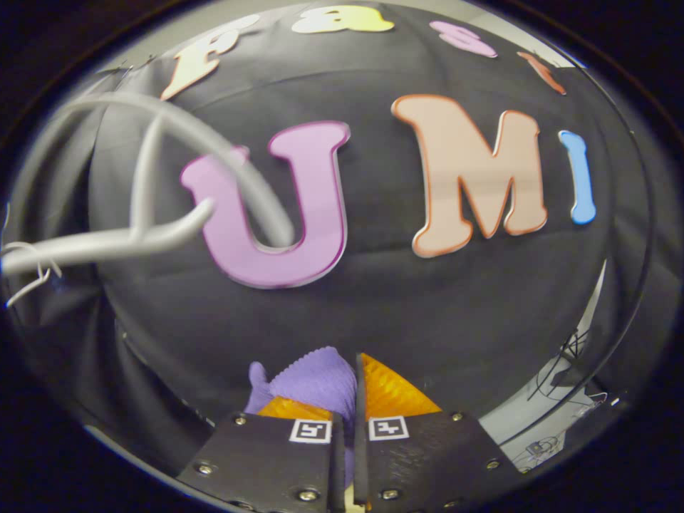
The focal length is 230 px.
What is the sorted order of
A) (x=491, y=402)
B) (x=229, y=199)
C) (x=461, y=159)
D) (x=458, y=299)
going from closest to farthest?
(x=461, y=159) → (x=229, y=199) → (x=458, y=299) → (x=491, y=402)

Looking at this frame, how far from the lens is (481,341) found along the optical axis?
41.8cm

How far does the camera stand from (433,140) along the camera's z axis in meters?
0.287

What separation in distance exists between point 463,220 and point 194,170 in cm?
48.6

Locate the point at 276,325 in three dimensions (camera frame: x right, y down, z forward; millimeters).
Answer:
(-123, 147, 397)

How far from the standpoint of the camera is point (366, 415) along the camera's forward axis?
0.068 m

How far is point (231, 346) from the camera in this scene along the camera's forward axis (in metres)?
0.411

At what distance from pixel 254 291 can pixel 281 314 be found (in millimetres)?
68

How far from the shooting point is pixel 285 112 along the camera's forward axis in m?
0.299

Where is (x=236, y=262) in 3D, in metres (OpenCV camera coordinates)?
(-0.185, 0.011, 0.369)

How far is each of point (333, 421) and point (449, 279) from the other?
373 mm

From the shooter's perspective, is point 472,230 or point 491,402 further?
point 491,402

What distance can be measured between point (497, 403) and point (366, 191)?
37.26 inches

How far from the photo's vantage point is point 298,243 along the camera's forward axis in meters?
0.362

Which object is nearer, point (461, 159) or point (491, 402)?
point (461, 159)

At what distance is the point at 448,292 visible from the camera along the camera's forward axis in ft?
1.261

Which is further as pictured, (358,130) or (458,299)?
(458,299)

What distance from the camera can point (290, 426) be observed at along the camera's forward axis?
0.055 meters

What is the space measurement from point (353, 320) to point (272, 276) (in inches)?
6.61

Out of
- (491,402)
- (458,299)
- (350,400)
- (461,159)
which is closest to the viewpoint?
(350,400)

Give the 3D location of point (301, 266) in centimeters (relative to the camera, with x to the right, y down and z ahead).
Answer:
(-6.8, 1.9, 37.2)

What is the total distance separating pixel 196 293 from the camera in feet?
1.255

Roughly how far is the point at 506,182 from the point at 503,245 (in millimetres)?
139
